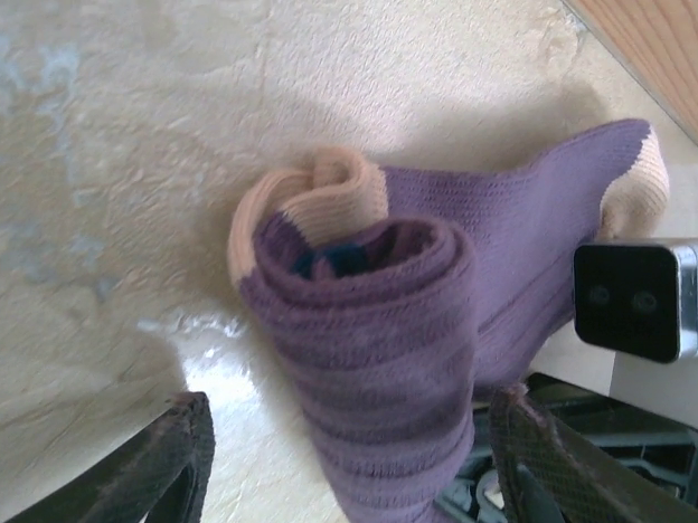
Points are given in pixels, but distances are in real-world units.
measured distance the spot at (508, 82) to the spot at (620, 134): 1.6 inches
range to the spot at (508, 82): 5.7 inches
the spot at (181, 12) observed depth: 3.3 inches
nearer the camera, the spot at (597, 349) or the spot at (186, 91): the spot at (186, 91)
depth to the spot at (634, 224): 6.8 inches
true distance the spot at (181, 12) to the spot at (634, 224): 6.9 inches
